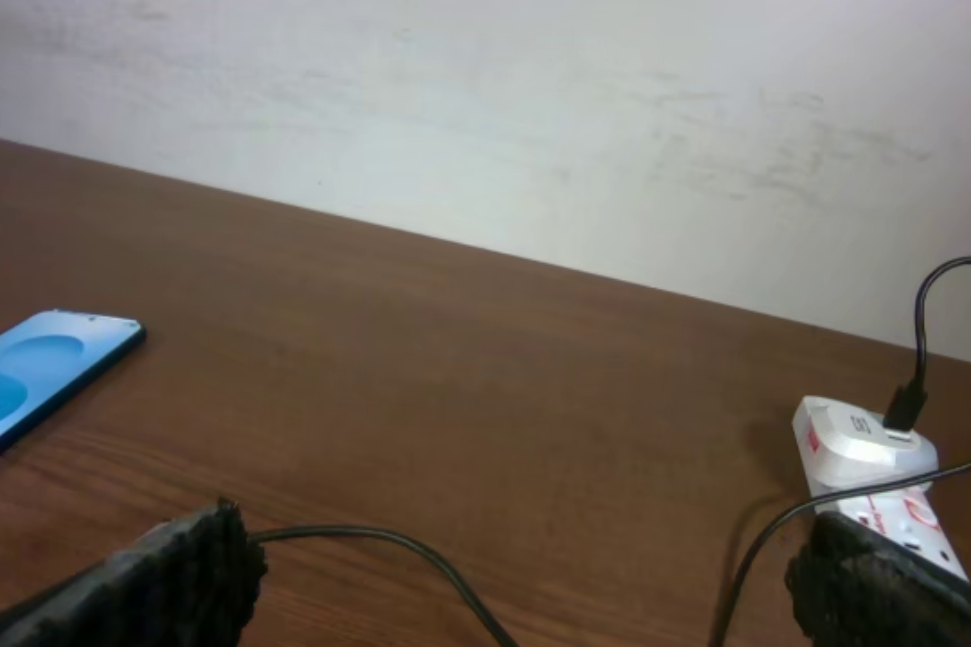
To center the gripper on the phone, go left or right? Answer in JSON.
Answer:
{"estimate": "left"}
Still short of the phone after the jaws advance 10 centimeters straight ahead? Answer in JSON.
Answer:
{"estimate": true}
